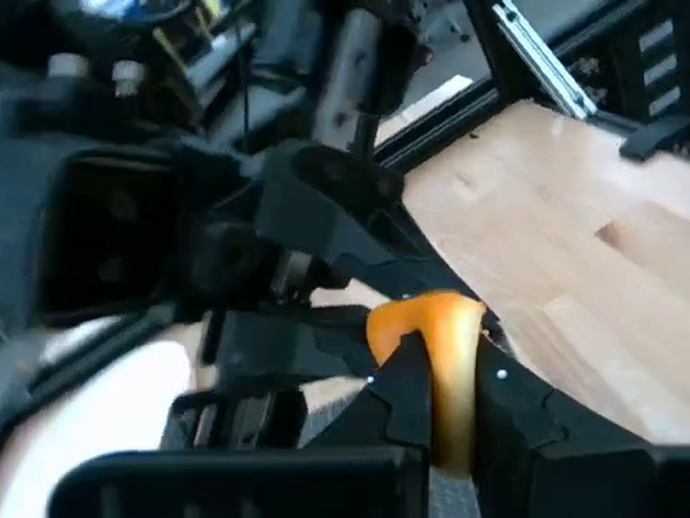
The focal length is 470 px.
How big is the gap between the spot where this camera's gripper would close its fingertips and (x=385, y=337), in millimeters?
12

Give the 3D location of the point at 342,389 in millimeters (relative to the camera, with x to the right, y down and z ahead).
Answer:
(-1, 98, 351)

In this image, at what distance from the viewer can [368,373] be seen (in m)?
0.140

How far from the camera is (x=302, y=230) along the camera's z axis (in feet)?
0.460

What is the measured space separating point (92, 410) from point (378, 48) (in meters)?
0.497

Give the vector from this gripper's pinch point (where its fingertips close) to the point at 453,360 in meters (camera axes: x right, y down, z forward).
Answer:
(-0.002, -0.001, -0.022)

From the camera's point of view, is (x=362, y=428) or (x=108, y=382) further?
(x=108, y=382)

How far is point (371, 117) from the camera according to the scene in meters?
0.178

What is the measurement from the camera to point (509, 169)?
43.8 cm

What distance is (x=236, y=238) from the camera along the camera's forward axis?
0.158 meters

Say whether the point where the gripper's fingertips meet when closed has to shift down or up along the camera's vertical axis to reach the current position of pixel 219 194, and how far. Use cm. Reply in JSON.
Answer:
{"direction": "up", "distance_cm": 4.2}

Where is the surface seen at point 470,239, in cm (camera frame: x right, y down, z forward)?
(10.9, -1.7, 39.4)

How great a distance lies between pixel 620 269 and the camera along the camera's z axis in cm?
28.7

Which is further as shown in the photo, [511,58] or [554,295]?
[511,58]

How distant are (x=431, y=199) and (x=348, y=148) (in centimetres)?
31.3

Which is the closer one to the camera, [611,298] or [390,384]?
[390,384]

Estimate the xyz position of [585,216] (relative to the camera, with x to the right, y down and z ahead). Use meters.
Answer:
(0.184, -0.033, 0.338)

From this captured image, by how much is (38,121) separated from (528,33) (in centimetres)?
45.9

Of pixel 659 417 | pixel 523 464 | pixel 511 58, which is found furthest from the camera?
pixel 511 58

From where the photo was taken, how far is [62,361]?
0.646m

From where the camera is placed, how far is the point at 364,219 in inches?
6.31

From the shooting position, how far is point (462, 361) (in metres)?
0.086

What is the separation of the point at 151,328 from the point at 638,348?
519 mm

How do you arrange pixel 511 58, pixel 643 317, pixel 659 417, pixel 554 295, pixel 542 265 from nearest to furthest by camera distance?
pixel 659 417 → pixel 643 317 → pixel 554 295 → pixel 542 265 → pixel 511 58

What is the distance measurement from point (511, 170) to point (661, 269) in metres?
0.194

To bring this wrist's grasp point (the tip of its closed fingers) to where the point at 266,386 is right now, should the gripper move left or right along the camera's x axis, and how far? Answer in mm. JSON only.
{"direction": "left", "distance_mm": 47}

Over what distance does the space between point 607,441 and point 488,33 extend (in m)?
0.522
